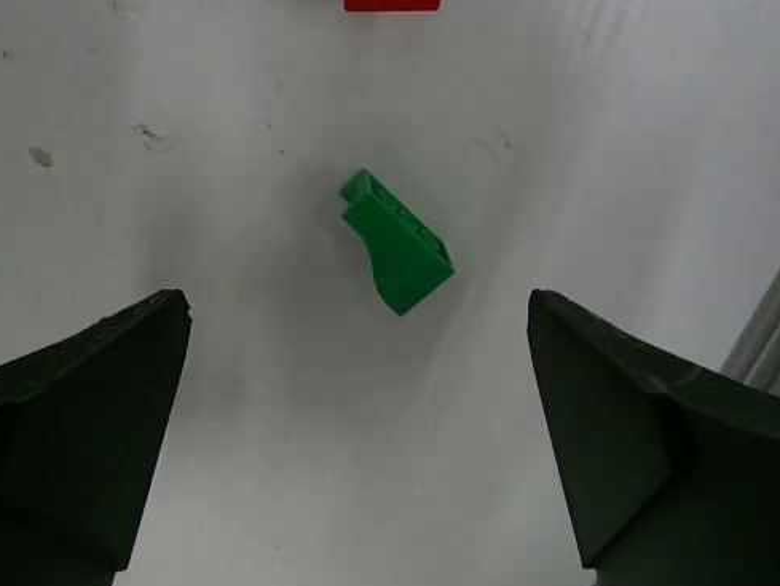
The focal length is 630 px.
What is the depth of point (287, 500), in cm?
21.1
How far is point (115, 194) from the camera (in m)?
0.16
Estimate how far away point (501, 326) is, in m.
0.19
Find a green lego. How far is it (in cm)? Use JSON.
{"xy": [410, 259], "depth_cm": 15.7}
